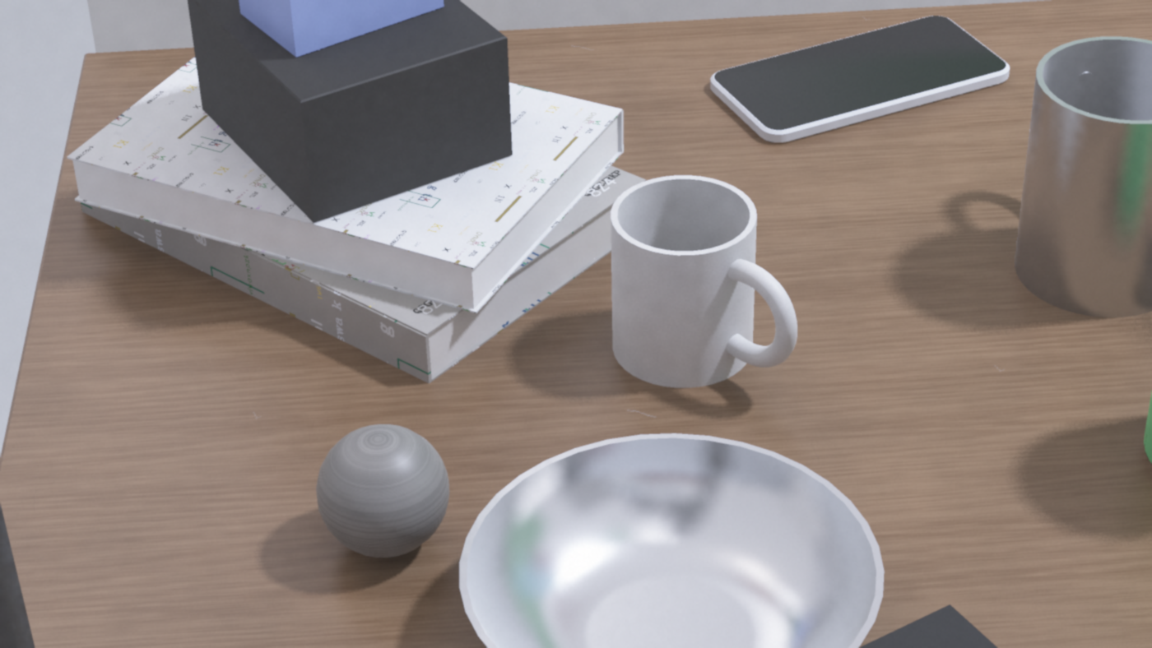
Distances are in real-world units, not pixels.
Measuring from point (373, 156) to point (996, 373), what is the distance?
31.2cm

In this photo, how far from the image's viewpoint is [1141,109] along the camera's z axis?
1102mm

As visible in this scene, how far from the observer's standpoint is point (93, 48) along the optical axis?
127.66 inches

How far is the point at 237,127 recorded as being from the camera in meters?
1.117

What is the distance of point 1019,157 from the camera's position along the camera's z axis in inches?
47.45

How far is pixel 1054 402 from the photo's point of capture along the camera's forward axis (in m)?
1.032

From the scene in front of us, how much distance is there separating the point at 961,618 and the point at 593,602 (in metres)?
0.161

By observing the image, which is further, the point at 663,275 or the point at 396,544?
the point at 663,275

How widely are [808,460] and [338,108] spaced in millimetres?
271

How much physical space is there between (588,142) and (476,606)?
0.320 m

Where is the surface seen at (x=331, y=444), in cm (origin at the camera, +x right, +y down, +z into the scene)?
(-11.1, 5.5, 101.8)

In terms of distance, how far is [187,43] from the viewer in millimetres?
1432

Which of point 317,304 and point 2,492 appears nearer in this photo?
point 2,492

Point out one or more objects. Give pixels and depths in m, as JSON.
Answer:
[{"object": "mug", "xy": [694, 292], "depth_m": 1.015}, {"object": "ball", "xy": [383, 490], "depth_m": 0.920}]

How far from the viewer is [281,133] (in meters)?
1.064

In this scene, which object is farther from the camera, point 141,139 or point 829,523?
point 141,139

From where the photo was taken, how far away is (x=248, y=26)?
3.566 ft

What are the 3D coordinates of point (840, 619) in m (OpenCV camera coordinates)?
(0.105, 0.118, 0.889)
